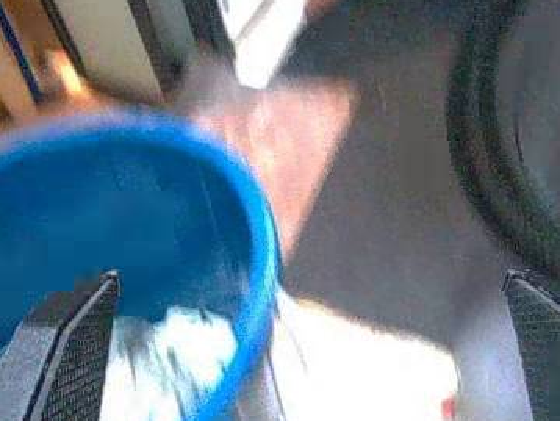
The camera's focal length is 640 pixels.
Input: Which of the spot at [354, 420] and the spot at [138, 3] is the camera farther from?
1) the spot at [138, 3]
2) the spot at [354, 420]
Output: 1
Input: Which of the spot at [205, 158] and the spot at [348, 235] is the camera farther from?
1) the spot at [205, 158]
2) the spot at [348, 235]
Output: 2
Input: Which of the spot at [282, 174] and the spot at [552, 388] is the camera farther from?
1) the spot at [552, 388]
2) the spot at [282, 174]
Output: 2
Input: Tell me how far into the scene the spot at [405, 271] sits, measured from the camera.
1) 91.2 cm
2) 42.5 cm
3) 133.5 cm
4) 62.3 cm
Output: 1
